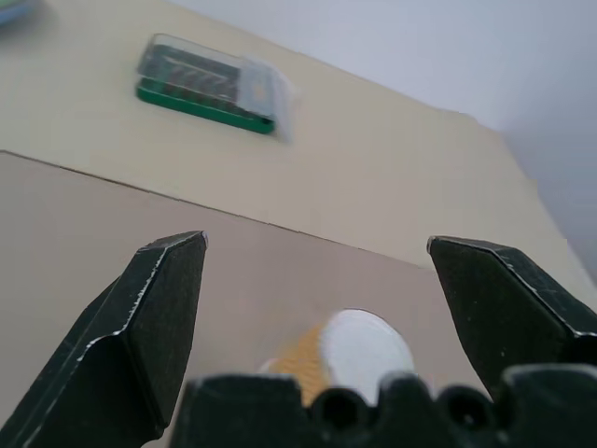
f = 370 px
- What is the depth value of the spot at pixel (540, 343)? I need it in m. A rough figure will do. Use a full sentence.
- The camera sees the spot at pixel (540, 343) at a depth of 0.06 m.
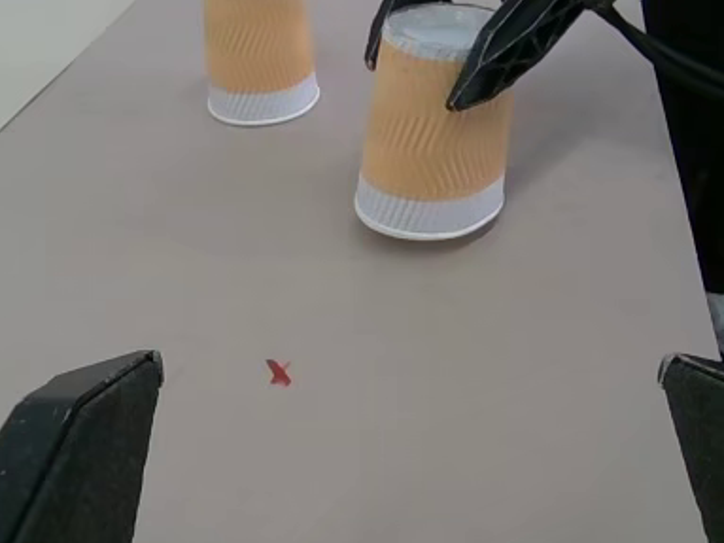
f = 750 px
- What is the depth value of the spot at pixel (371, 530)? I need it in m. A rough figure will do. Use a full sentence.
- The camera sees the spot at pixel (371, 530) at a depth of 0.24 m.
